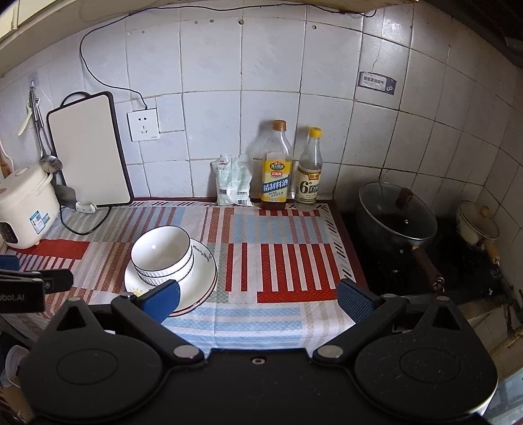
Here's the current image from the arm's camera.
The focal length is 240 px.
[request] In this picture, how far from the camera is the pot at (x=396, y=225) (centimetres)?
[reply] 52 cm
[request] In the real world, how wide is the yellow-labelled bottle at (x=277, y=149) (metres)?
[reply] 0.07 m
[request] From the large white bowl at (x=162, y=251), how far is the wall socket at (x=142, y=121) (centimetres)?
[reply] 38 cm
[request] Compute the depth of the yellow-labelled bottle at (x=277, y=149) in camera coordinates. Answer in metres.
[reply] 0.61 m
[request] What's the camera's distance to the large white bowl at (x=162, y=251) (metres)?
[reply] 0.45 m
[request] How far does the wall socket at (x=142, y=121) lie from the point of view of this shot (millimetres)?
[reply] 566 mm
